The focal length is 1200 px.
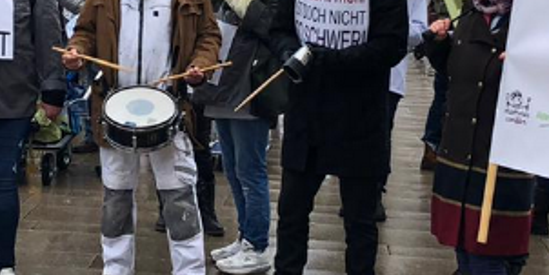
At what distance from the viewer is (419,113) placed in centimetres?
1578

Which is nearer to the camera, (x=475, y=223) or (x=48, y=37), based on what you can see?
(x=475, y=223)

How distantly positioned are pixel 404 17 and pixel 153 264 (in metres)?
2.34

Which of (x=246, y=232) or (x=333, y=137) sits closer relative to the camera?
(x=333, y=137)

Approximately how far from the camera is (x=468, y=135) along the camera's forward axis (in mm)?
5125

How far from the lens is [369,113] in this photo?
5588 mm

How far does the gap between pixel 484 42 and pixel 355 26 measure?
65 cm

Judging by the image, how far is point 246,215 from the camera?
7050 millimetres

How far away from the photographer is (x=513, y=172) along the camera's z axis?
16.6 feet

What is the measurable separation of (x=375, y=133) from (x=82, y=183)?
4367mm

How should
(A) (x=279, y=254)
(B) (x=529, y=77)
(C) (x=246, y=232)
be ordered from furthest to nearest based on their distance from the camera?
1. (C) (x=246, y=232)
2. (A) (x=279, y=254)
3. (B) (x=529, y=77)

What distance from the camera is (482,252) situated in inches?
197

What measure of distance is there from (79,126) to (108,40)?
4.21 m

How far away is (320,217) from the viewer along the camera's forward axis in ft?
28.2

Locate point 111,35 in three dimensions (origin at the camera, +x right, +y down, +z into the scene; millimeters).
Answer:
(-818, -513, 6112)

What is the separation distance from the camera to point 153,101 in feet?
19.5

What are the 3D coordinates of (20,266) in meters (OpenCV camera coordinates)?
(-1.41, 0.72, 6.82)

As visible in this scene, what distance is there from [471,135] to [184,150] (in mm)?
1672

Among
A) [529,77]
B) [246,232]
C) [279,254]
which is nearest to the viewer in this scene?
[529,77]

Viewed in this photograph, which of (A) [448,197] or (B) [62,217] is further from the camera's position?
(B) [62,217]

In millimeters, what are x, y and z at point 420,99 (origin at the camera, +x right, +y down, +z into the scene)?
(2181, -568, 17847)

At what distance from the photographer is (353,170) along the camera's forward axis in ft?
18.2

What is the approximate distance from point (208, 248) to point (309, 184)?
1916 millimetres
